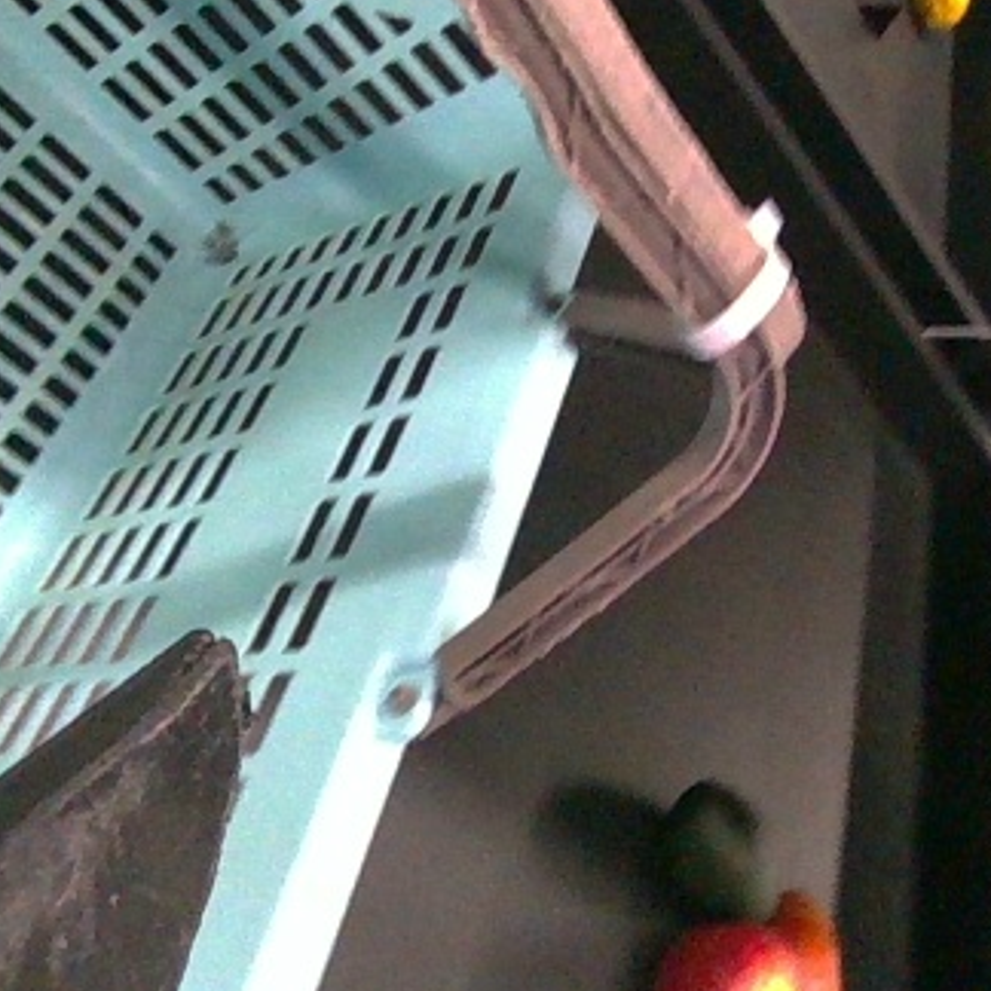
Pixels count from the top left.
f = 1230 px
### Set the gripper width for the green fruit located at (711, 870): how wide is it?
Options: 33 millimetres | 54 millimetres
54 millimetres

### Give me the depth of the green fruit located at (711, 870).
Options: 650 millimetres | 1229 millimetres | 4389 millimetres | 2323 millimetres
650 millimetres

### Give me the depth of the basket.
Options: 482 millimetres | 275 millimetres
482 millimetres

